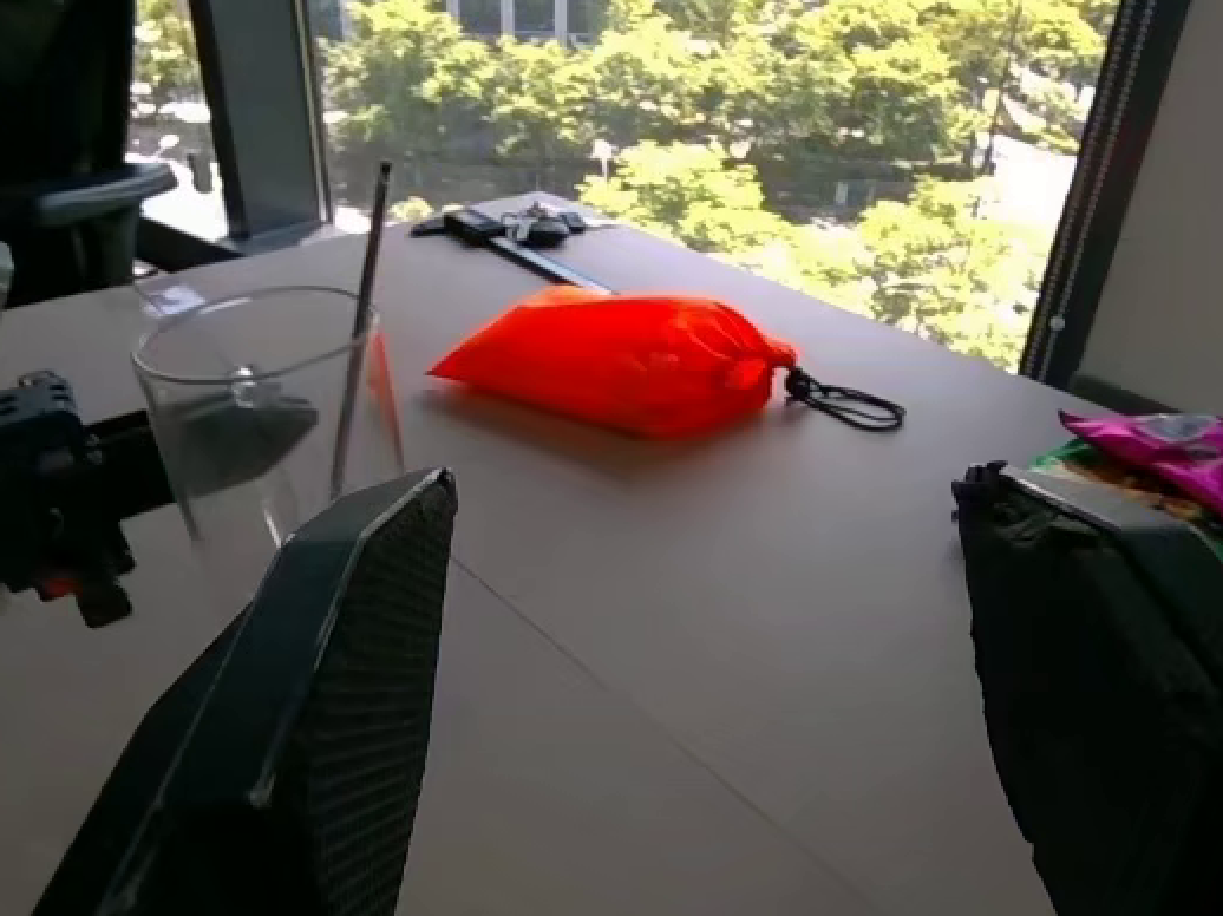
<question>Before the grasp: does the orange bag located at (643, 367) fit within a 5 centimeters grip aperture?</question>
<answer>No.</answer>
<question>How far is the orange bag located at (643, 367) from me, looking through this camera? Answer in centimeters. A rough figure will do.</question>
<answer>Estimated at 51 centimeters.</answer>
